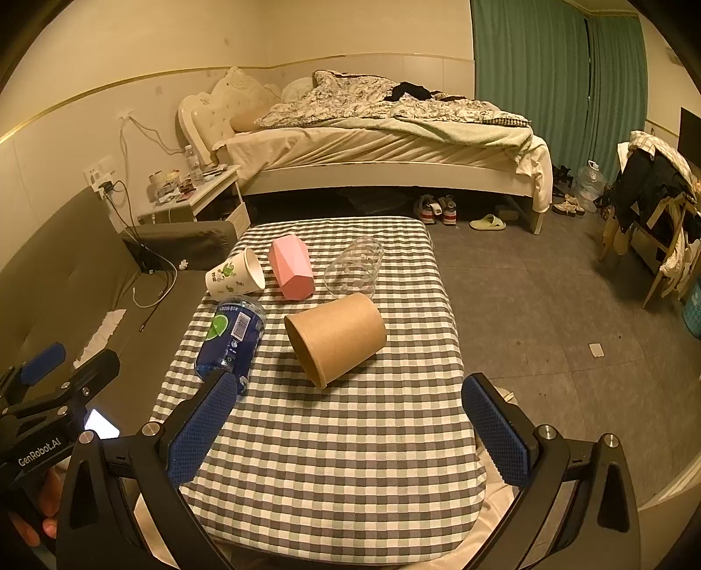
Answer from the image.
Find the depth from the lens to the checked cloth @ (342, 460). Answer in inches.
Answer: 9.3
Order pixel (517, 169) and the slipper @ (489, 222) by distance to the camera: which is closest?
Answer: pixel (517, 169)
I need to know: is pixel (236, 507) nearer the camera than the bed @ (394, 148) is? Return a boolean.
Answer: True
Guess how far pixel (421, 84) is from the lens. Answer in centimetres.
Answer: 202.9
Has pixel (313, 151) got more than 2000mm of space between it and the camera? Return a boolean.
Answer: False
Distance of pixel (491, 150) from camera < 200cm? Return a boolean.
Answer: True
